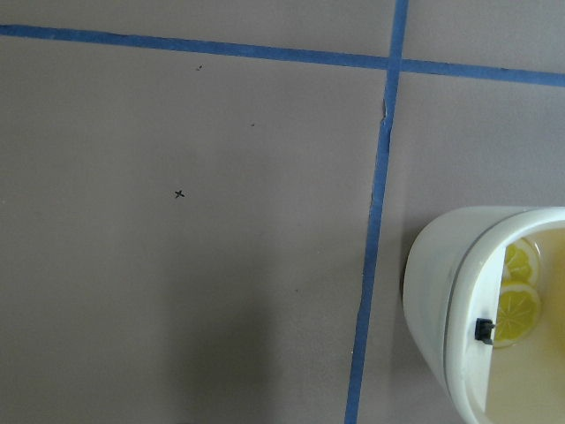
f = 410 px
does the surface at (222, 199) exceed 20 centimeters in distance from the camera Yes.
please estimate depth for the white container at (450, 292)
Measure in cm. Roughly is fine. About 22 centimeters.
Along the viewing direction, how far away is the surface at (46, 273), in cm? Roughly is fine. About 36 centimeters.
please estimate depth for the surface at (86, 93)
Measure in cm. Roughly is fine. About 35 centimeters.
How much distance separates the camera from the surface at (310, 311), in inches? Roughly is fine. About 14 inches.
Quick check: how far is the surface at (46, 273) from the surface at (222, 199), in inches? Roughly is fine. About 7 inches.
